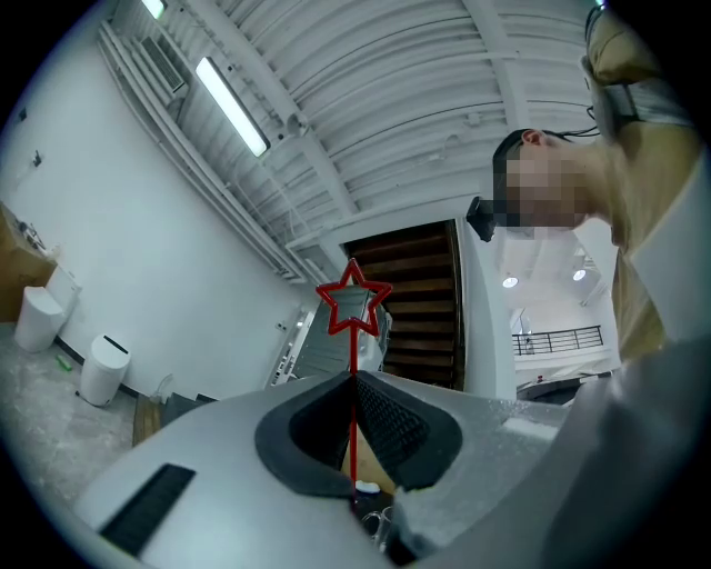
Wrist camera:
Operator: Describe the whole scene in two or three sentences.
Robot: A gripper with black, textured jaws holds a thin red stick topped with a star outline in a room with white walls and a white beamed ceiling. A person with a pixelated face, wearing dark headgear, leans in from the right. White bins stand by the wall on the left, and brown wooden slats or steps are visible behind the star.
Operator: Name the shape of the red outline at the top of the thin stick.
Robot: A five-pointed star
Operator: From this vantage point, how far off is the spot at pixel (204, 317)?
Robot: 171 cm
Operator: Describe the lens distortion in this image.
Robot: Strong fisheye curvature with dark corners
